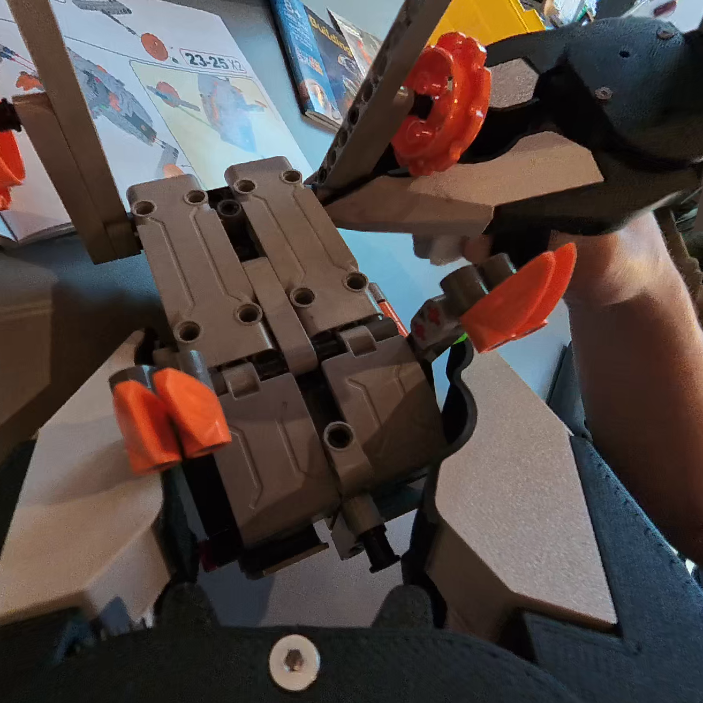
Query: What distance is there between point <265, 80> and the grey brick model seen at <271, 320>? Roughly is fine.
Result: 24 centimeters.
Query: Of the two, point <533, 425> and the grey beam seen at <397, 70>, which is closest to the camera?
Result: Point <533, 425>.
Query: What depth would a depth sensor at the camera report for point <642, 57>? Roughly is fine.
Result: 18 centimeters.
Query: Which object, point <496, 62> or the grey brick model seen at <271, 320>, has more distance to the camera?
Result: Point <496, 62>.
Query: At what distance from the camera does point <59, 41> appear? Roughly is fine.
Result: 9 centimeters.
